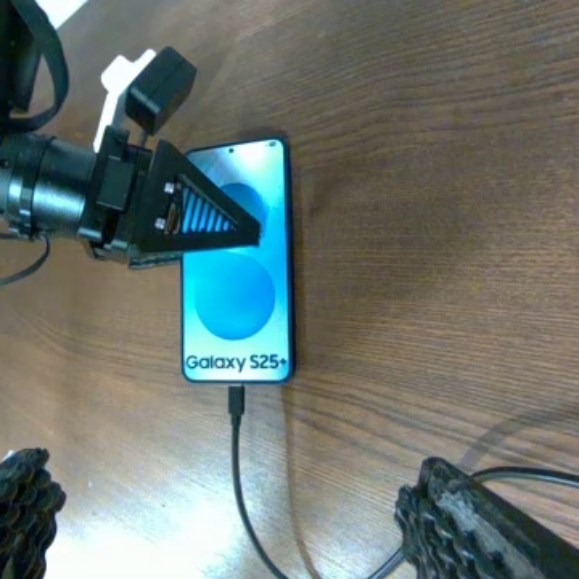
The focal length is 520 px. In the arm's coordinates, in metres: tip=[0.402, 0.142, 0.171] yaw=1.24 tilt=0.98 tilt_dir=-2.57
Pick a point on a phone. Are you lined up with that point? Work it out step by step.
Phone: pixel (237, 280)
Where the gripper would land, going straight down: (572, 406)
Error right in the picture: about -0.181 m
Error up in the picture: about 0.066 m
Picture right, in the arm's axes = (cos(yaw), sin(yaw)) = (cos(1.24), sin(1.24)) = (0.325, 0.946)
Picture up, in the arm's axes = (-sin(yaw), cos(yaw)) = (-0.946, 0.325)
Move = error right * picture right + error up * picture up = -0.181 * (0.325, 0.946) + 0.066 * (-0.946, 0.325) = (-0.121, -0.150) m
Goal = tip + move = (0.402, 0.142) + (-0.121, -0.150) = (0.281, -0.008) m
Length of the move = sqrt((-0.121)^2 + (-0.150)^2) = 0.193 m
Lined up (within 0.02 m)? 0.193 >= 0.02, so no
